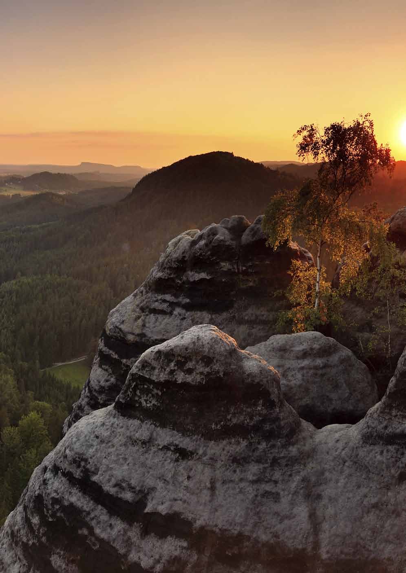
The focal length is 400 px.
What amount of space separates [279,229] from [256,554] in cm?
2420

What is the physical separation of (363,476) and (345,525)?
2246 millimetres

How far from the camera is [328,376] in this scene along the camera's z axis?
27.4m

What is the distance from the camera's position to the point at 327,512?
17.8m

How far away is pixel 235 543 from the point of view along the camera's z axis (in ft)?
57.9

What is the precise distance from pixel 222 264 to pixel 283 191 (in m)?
9.12

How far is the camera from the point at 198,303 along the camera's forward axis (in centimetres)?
3881

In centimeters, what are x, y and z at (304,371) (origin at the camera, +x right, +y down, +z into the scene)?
(689, 577, 2725)

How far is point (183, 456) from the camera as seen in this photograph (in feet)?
63.7

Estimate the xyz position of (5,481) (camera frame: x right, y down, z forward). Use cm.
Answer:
(-3554, 3521, 7206)

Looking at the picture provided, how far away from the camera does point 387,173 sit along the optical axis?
3553cm

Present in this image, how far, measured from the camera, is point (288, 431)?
19.7 m

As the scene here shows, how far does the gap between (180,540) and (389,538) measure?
8951mm

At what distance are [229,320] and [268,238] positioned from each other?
8672 mm

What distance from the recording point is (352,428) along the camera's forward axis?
20.3 metres

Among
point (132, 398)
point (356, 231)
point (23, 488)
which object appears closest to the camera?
point (132, 398)

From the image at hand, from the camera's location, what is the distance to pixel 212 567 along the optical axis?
17562mm

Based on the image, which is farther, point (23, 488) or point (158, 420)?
point (23, 488)

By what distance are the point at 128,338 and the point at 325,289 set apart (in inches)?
759

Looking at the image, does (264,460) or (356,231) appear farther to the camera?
(356,231)

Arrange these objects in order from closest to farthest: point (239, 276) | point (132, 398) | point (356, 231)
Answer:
point (132, 398) → point (356, 231) → point (239, 276)

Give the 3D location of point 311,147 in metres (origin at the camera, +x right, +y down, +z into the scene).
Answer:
(9.27, -11.89, 34.16)

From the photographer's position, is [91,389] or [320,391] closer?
[320,391]
